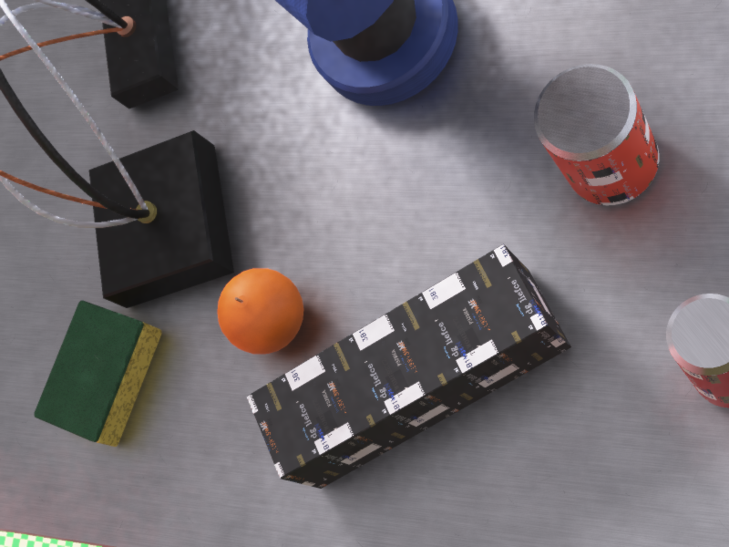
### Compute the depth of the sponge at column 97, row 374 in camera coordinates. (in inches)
40.5

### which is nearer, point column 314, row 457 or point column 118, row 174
point column 314, row 457

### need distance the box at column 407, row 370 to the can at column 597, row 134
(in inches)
8.6

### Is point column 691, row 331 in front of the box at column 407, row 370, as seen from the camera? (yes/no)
Yes

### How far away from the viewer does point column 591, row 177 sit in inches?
34.2

